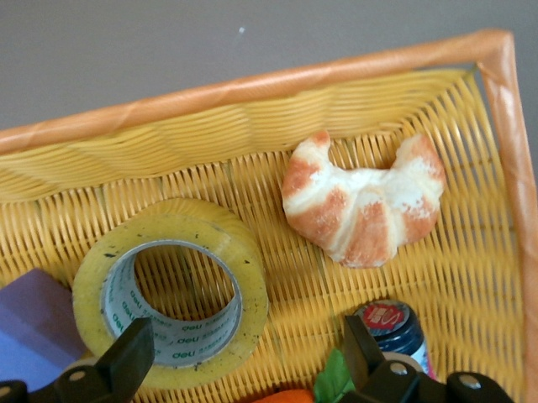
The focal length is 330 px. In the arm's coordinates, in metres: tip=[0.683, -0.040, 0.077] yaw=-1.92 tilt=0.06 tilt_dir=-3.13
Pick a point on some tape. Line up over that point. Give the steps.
Tape: pixel (253, 286)
Where the gripper would land: (250, 297)
Error right in the picture ≈ 0.002 m
Error up in the picture ≈ 0.006 m
Picture right, in the arm's axes = (cos(yaw), sin(yaw)) = (cos(-1.92), sin(-1.92)) = (-0.342, -0.940)
Picture up, in the arm's axes = (-sin(yaw), cos(yaw)) = (0.940, -0.342)
Move = error right × picture right + error up × picture up = 0.002 × (-0.342, -0.940) + 0.006 × (0.940, -0.342) = (0.005, -0.004) m
New position = tip + move = (0.683, -0.040) + (0.005, -0.004) = (0.688, -0.044) m
Distance to move = √(0.005² + (-0.004)²) = 0.006 m
Lined up before moving (within 0.02 m)? 0.006 < 0.02, so yes
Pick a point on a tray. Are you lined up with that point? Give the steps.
Tray: pixel (253, 88)
Where the gripper would land: (250, 297)
Error right in the picture ≈ 0.004 m
Error up in the picture ≈ 0.113 m
Picture right, in the arm's axes = (cos(yaw), sin(yaw)) = (cos(-1.92), sin(-1.92)) = (-0.342, -0.940)
Picture up, in the arm's axes = (-sin(yaw), cos(yaw)) = (0.940, -0.342)
Move = error right × picture right + error up × picture up = 0.004 × (-0.342, -0.940) + 0.113 × (0.940, -0.342) = (0.105, -0.042) m
New position = tip + move = (0.683, -0.040) + (0.105, -0.042) = (0.788, -0.082) m
Distance to move = √(0.105² + (-0.042)²) = 0.113 m
Lined up (within 0.02 m)? 0.113 ≥ 0.02, so no
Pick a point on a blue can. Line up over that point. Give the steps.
Blue can: pixel (391, 328)
Where the gripper would land: (250, 297)
Error right in the picture ≈ 0.091 m
Error up in the picture ≈ -0.033 m
Picture right, in the arm's axes = (cos(yaw), sin(yaw)) = (cos(-1.92), sin(-1.92)) = (-0.342, -0.940)
Picture up, in the arm's axes = (-sin(yaw), cos(yaw)) = (0.940, -0.342)
Move = error right × picture right + error up × picture up = 0.091 × (-0.342, -0.940) + (-0.033) × (0.940, -0.342) = (-0.062, -0.074) m
New position = tip + move = (0.683, -0.040) + (-0.062, -0.074) = (0.621, -0.114) m
Distance to move = √((-0.062)² + (-0.074)²) = 0.097 m
Lined up before moving (within 0.02 m)? 0.097 ≥ 0.02, so no
